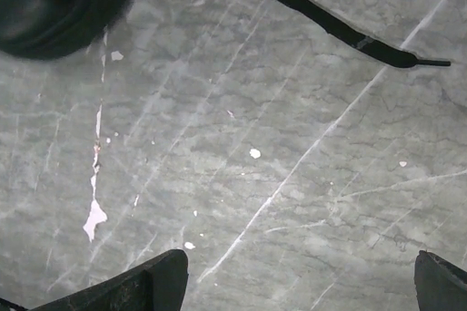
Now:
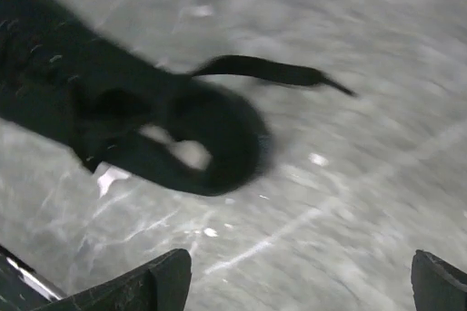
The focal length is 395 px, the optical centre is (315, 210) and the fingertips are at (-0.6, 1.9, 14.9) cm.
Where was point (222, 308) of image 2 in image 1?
[222, 310]
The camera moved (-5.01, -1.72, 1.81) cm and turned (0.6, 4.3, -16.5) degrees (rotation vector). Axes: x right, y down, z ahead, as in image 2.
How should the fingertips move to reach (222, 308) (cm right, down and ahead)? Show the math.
In image 1: (222, 310)
Lens distortion: small
Corrected for the turn = (222, 310) rotated by (-0.6, -4.3, 16.5) degrees = (164, 281)
Parallax in x = 164 − 222 = -58 px
Pixels from centre = 164 − 315 = -151 px
Depth = (focal length × move right − pixels from centre × move ahead) ÷ parallax = (395 × (-5.01) − (-151) × 1.81) ÷ (-58) = (-1978.95 − (-273.31)) ÷ (-58) = -1705.64 ÷ (-58) = 29.4 cm
Right of the camera = (x − centre x) × depth ÷ focal length = (222 − 315) × 29.4 ÷ 395 = -6.9 cm
Down from the camera = (y − centre y) × depth ÷ focal length = (308 − 210) × 29.4 ÷ 395 = 7.3 cm
From the fingertips = (right, down, depth) − fingertips = (-6.9, 7.3, 29.4) − (-0.6, 1.9, 14.9) = (-6.3, 5.4, 14.5) cm
Between the fingers? no
